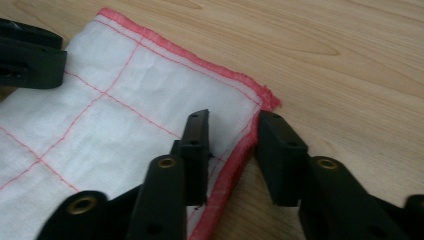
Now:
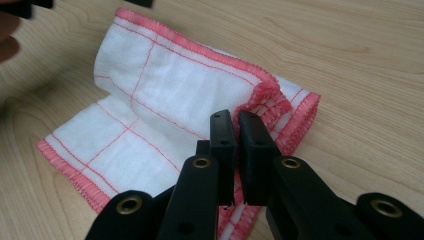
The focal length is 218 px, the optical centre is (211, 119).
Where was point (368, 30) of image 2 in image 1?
[260, 73]
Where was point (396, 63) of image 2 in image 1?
hidden
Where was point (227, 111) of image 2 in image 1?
moved
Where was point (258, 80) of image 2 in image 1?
moved
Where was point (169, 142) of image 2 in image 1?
moved
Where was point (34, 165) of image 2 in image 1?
out of view
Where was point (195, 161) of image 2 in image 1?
on the gripper
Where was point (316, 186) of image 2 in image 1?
on the gripper
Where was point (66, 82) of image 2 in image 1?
out of view
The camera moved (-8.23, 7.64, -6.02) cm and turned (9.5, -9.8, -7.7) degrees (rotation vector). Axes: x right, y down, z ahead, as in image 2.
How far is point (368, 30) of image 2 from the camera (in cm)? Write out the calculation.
In image 1: (260, 73)
Lens distortion: small
Without the rotation = (260, 73) rotated by (-9.5, 9.8, 7.7) degrees = (303, 118)
Parallax in y = 118 - 30 = 88 px
Pixels from centre = 118 - 119 = -1 px
Depth = (focal length * move down - pixels from centre * move ahead) / parallax = (218 * 7.64 - (-1) * (-6.02)) / 88 = (1665.52 - 6.02) / 88 = 1659.5 / 88 = 18.9 cm
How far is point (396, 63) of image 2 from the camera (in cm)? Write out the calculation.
In image 1: hidden, so can't triangulate
Depth: about 16.1 cm
